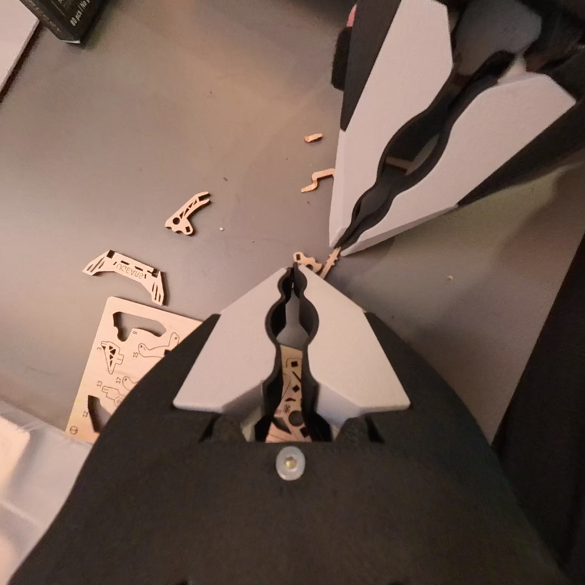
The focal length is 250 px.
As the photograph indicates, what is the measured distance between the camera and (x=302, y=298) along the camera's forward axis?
0.10 meters

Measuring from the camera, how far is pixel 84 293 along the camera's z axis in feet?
0.54

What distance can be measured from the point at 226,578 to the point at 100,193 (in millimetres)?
209

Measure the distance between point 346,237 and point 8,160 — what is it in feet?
0.79

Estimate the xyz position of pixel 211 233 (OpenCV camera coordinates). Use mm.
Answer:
(-53, -39, 162)

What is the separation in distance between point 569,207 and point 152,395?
24.1cm

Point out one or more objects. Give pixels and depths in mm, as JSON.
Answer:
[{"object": "stick", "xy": [331, 262], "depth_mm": 156}, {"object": "punched-out wooden sheet", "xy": [126, 364], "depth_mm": 156}, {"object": "black box", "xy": [72, 19], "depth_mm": 160}]

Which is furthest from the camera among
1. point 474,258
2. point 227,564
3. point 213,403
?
point 474,258

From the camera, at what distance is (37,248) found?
0.17 metres

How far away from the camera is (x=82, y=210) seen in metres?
0.17

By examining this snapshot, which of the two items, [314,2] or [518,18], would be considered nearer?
[518,18]

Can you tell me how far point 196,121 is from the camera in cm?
16.8

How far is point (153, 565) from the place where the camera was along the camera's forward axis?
38 mm

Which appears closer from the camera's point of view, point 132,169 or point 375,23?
point 375,23

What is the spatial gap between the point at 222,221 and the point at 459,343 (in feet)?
0.55

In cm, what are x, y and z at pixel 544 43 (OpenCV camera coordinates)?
(7.6, -7.5, 7.4)

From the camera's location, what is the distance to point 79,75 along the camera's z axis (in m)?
0.17

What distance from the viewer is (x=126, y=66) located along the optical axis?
0.565 ft
